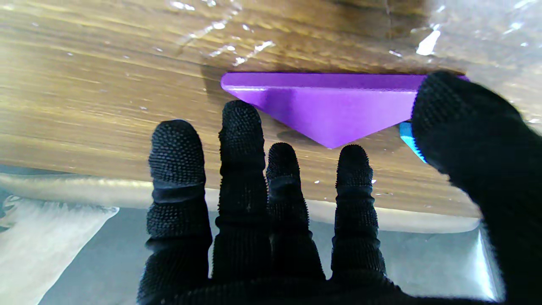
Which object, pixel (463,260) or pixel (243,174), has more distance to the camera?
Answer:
Pixel (463,260).
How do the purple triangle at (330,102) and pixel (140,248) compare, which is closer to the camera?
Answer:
The purple triangle at (330,102).
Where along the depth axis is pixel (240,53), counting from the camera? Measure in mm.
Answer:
Approx. 84 mm.
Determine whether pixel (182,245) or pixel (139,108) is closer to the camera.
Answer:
Pixel (182,245).
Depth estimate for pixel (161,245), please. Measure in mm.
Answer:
Approx. 97 mm.
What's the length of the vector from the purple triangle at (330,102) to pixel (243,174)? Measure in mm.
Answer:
Approx. 49 mm.
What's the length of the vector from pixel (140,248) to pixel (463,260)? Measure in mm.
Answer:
Approx. 482 mm.
